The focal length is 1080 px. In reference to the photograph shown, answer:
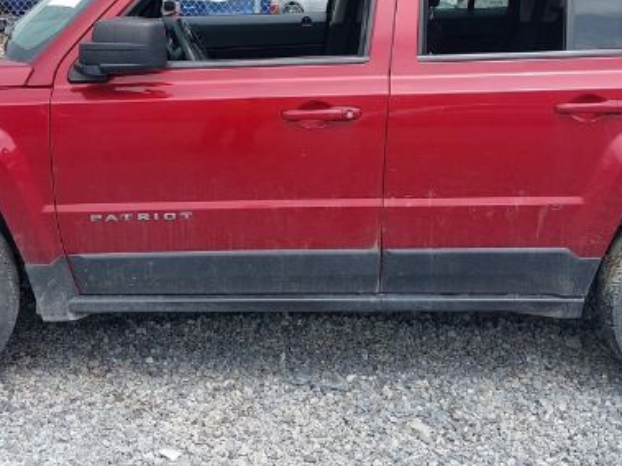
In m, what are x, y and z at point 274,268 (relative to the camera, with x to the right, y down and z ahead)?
(-0.13, 0.13, 4.01)

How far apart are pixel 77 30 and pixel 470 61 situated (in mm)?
1421

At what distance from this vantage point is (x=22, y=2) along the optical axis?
1178 cm

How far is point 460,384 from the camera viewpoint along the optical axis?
4.31m

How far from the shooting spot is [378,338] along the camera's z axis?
4749mm

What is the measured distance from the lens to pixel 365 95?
3.82 metres

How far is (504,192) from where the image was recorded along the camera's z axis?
3.94 m

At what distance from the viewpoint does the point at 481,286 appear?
4.09m

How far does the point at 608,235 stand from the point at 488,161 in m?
0.55

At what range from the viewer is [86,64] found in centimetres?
374

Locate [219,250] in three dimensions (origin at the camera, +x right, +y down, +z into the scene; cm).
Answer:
(-34, 6, 397)

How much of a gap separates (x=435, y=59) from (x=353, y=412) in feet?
4.36

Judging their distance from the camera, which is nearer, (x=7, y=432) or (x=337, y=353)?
(x=7, y=432)

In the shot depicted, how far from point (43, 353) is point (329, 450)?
138 cm

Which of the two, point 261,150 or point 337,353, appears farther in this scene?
point 337,353

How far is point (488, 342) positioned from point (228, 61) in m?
1.76

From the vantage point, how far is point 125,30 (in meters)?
3.67

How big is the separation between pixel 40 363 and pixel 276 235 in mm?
1177

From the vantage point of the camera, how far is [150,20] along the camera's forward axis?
3.74 m

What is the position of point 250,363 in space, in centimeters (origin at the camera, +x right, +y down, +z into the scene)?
(-25, 53, 447)
